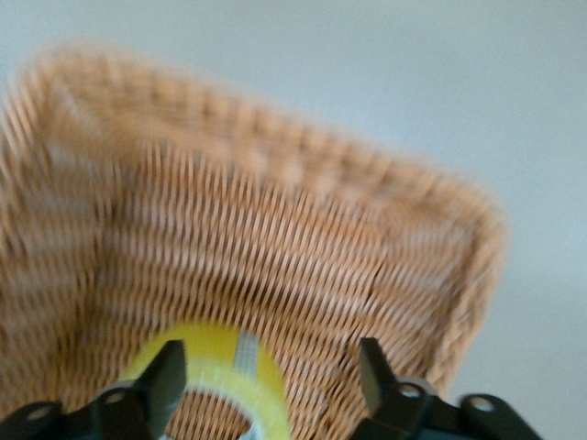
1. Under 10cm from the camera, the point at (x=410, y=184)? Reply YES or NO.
NO
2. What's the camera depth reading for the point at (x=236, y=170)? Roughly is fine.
21cm
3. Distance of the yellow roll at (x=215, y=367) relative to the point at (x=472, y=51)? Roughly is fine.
25cm
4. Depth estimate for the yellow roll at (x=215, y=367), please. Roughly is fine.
19cm
